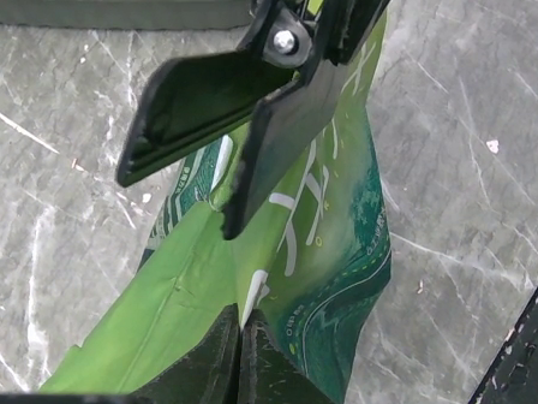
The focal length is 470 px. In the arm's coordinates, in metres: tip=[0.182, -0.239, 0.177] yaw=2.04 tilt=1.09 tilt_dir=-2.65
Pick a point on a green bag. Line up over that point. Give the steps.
Green bag: pixel (308, 262)
Spot straight below the gripper: (268, 340)
Offset right in the image ≈ 0.020 m
Offset up in the image ≈ 0.021 m
Image right, in the arm's axes = (cos(yaw), sin(yaw)) = (cos(2.04), sin(2.04)) = (-0.452, 0.892)
Image up, in the arm's axes = (-sin(yaw), cos(yaw)) = (-0.892, -0.452)
Move = offset right * image right + offset up * image up = 0.020 * (-0.452, 0.892) + 0.021 * (-0.892, -0.452) = (-0.028, 0.008) m
Goal = tip + move = (0.182, -0.239) + (-0.028, 0.008) = (0.154, -0.231) m
Distance to move = sqrt((-0.028)^2 + 0.008^2) = 0.029 m
Lined up before the move (within 0.02 m)? 0.029 >= 0.02, so no
